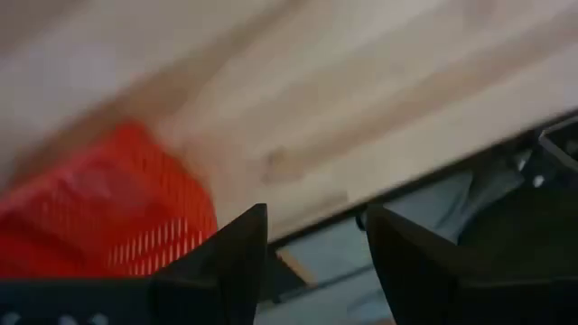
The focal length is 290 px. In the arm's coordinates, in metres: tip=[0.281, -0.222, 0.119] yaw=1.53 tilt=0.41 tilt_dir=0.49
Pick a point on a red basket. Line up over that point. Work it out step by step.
Red basket: pixel (111, 216)
Going straight down, the gripper lands at: (269, 83)
Offset right in the image ~ -0.142 m
Offset up in the image ~ -0.106 m
Image right, in the arm's axes = (cos(yaw), sin(yaw)) = (cos(1.53), sin(1.53)) = (0.041, 0.999)
Image up, in the arm's axes = (-sin(yaw), cos(yaw)) = (-0.999, 0.041)
Move = offset right * image right + offset up * image up = -0.142 * (0.041, 0.999) + (-0.106) * (-0.999, 0.041) = (0.100, -0.146) m
Target = tip + move = (0.281, -0.222) + (0.100, -0.146) = (0.381, -0.368) m
Length of the move = sqrt(0.100**2 + (-0.146)**2) = 0.177 m
Already lined up (within 0.02 m)? 0.177 >= 0.02, so no
